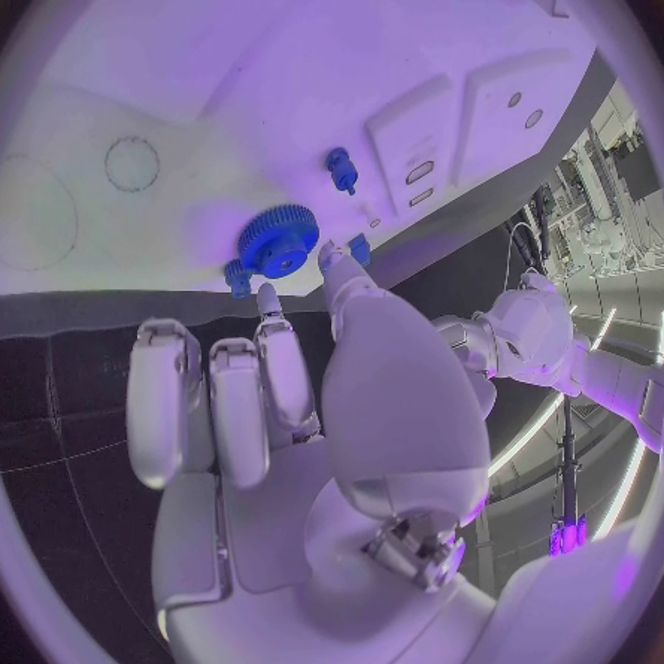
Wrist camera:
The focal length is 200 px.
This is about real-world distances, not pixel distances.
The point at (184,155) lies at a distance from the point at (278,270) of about 0.096 metres.
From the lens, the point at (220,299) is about 0.194 metres away.
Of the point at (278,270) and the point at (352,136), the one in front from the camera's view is the point at (352,136).
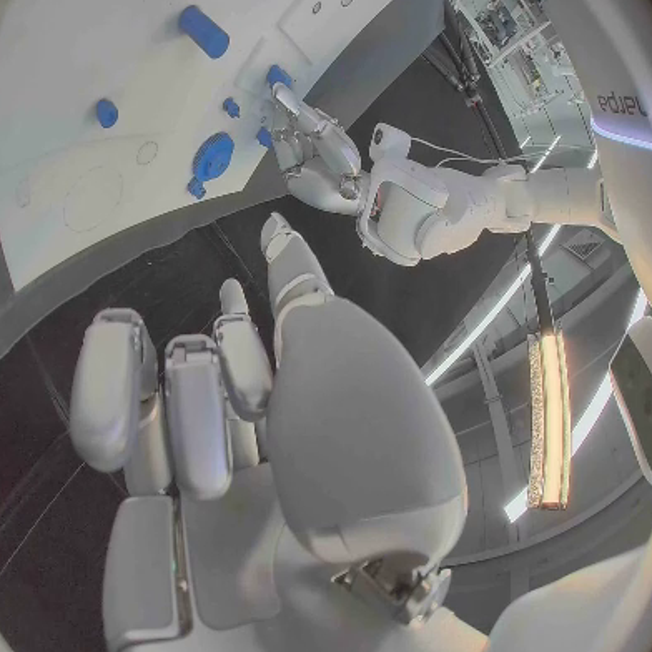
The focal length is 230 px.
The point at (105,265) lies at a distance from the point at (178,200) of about 0.122 metres.
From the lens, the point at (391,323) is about 1.228 metres away.
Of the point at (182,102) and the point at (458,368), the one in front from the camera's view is the point at (182,102).
